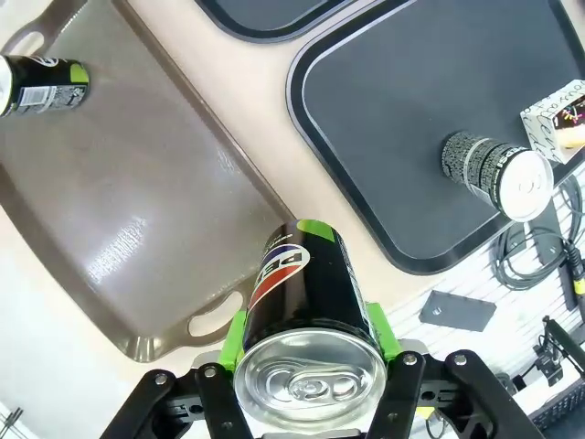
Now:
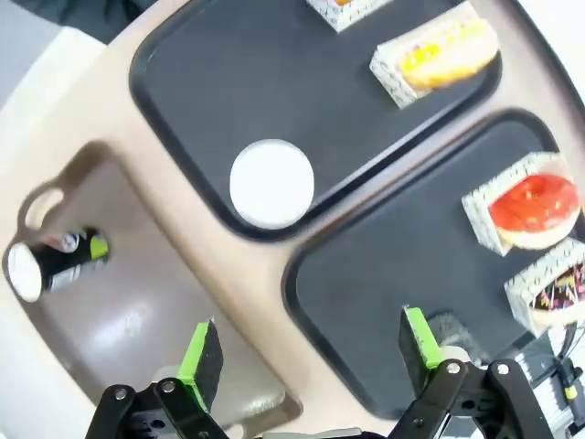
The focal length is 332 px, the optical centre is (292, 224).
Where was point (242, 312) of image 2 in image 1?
[240, 129]
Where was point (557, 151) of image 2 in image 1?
out of view
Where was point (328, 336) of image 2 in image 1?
[340, 154]
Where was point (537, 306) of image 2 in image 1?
[559, 122]
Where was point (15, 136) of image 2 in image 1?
out of view
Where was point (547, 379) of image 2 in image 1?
[556, 269]
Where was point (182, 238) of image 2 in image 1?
[173, 51]
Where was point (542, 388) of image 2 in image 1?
[551, 279]
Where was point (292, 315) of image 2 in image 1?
[297, 125]
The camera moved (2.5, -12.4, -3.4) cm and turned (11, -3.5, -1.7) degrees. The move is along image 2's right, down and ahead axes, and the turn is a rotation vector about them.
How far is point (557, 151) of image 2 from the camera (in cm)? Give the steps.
Match in image 1: out of view, so can't triangulate
Depth by eye: about 27.3 cm
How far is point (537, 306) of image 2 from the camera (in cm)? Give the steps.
Match in image 1: (559, 122)
Lens distortion: too large to triangulate
Depth by eye: about 25.8 cm
